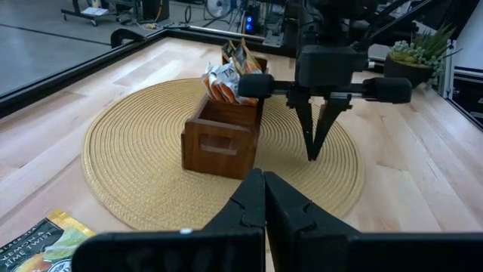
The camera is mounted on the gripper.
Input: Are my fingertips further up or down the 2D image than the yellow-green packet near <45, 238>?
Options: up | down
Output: up
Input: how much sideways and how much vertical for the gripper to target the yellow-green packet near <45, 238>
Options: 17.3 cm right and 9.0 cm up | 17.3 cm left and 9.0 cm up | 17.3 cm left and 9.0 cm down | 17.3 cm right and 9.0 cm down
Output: 17.3 cm left and 9.0 cm down
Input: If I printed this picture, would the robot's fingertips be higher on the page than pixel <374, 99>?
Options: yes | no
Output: no
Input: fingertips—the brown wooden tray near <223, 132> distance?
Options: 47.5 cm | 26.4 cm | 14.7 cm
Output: 14.7 cm
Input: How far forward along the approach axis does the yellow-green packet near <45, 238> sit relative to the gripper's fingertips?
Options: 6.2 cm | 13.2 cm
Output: 6.2 cm
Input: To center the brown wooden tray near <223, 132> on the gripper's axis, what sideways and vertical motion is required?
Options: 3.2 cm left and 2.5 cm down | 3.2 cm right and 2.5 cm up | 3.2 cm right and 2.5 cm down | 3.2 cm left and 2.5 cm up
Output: 3.2 cm left and 2.5 cm down
